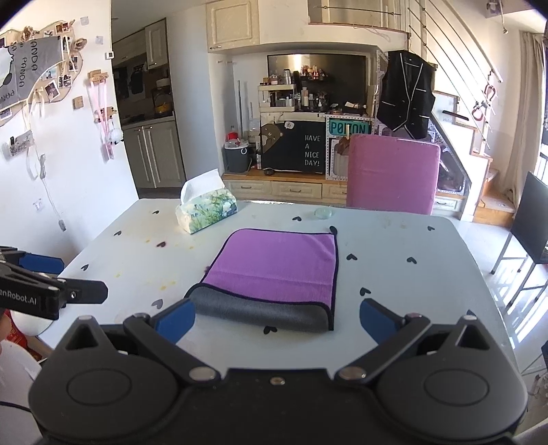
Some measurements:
the tissue pack at column 214, row 206 size along longest axis: 187 mm
